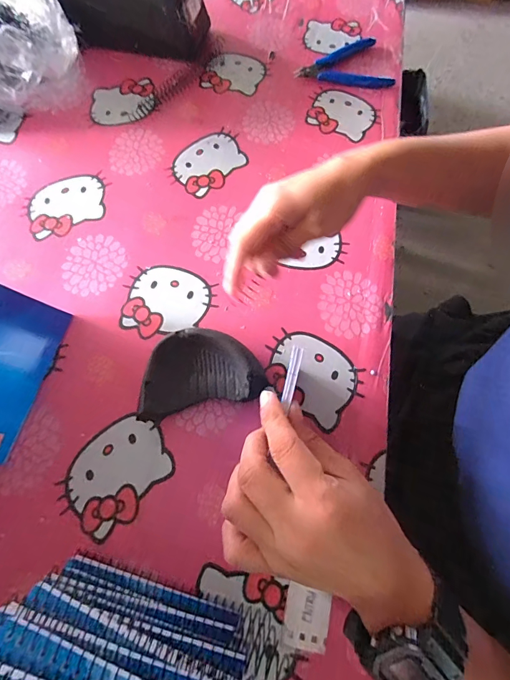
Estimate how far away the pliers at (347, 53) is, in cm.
48.5
